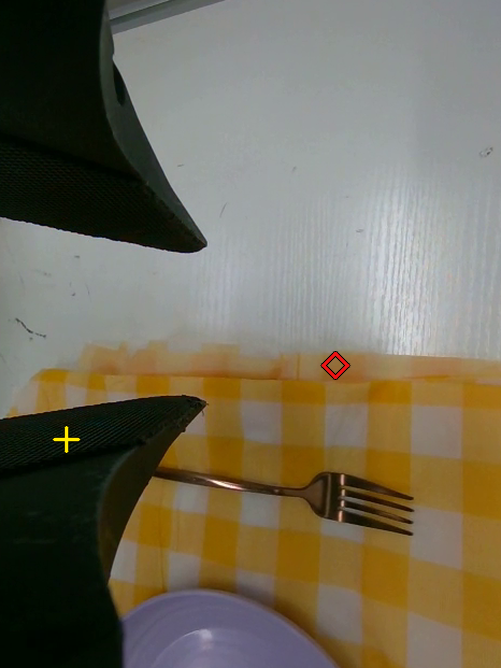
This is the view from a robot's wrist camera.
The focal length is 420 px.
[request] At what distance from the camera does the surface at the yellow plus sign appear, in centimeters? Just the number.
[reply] 8.3
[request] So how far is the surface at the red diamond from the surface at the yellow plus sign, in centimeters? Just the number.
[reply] 18.9
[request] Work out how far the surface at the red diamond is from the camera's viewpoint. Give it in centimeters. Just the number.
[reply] 25.0
